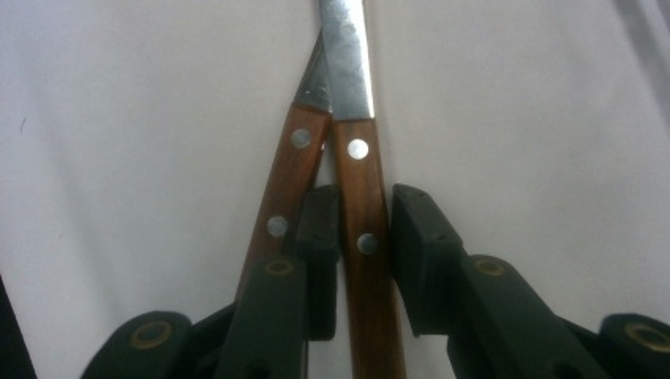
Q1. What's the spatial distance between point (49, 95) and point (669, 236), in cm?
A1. roughly 20.6 cm

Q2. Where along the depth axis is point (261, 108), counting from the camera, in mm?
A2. About 112 mm from the camera.

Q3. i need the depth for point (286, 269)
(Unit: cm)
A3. Estimated at 6.5 cm.

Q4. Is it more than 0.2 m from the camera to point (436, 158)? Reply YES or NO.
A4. NO

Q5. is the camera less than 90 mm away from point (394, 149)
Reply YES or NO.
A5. NO

